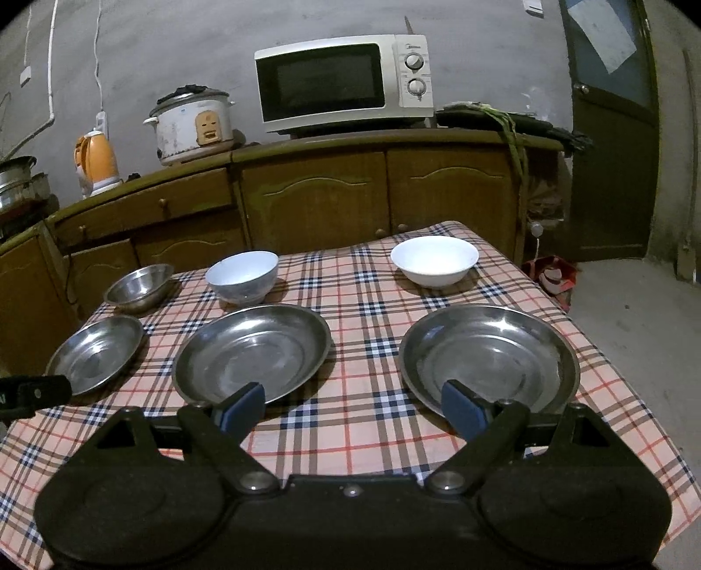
> How far is the spot at pixel (391, 61) from me, looking through this camera (mm)?
669 mm
> Please compare the spot at pixel (175, 282) and the spot at pixel (332, 223) and say which is nearer to the camera.
The spot at pixel (175, 282)
> Which is the more faraway one, the spot at pixel (534, 187) or the spot at pixel (425, 75)?
The spot at pixel (534, 187)
> Find the depth of the spot at pixel (374, 207). (in mm)
806 mm
> distance from the spot at pixel (534, 187) to the spot at pixel (374, 207) (mm)?
578 mm
> Can you tell how far the spot at pixel (237, 213) is from the camera (mm)?
808 mm
